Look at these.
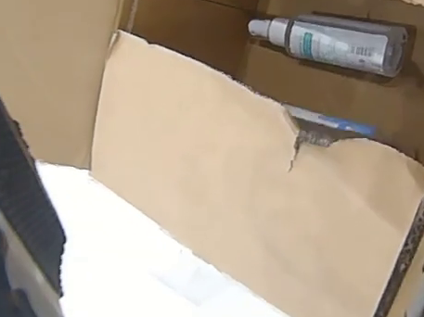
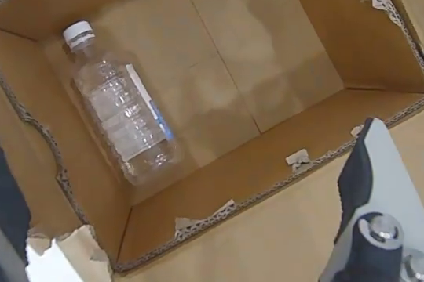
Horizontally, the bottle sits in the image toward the left.
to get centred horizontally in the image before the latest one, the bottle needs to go left.
